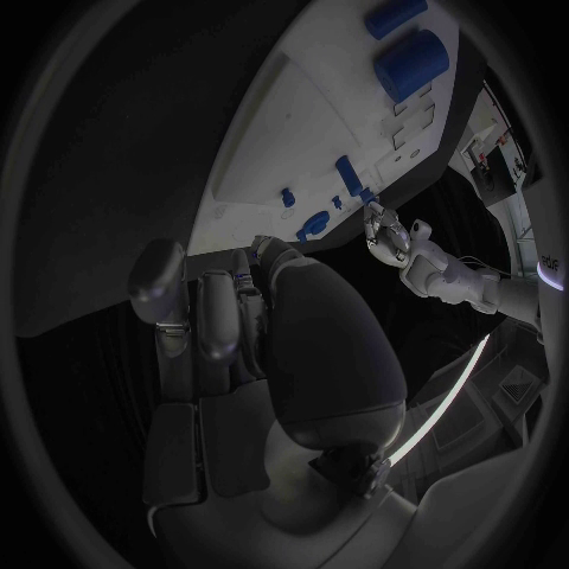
How far into the scene is the spot at pixel 286,234, counting from the camera? Tell me briefly.
Its depth is about 32.2 cm.

Depth of the spot at pixel 136,253 from the viewer? Tell me briefly.
Somewhere near 14.2 cm.

Which one is more distant from the lens: the spot at pixel 337,228 or the spot at pixel 254,213? Tell me briefly.
I think the spot at pixel 337,228.

So is the spot at pixel 371,191 further from the camera than 20 cm, would you say?
yep

What's the spatial distance between the spot at pixel 286,234 and the spot at pixel 254,213? Tell me briefly.
Somewhere around 12.7 cm.

Which of the spot at pixel 209,173 and the spot at pixel 164,181 is at the greater distance from the camera? Tell me briefly.
The spot at pixel 209,173 is the farther one.

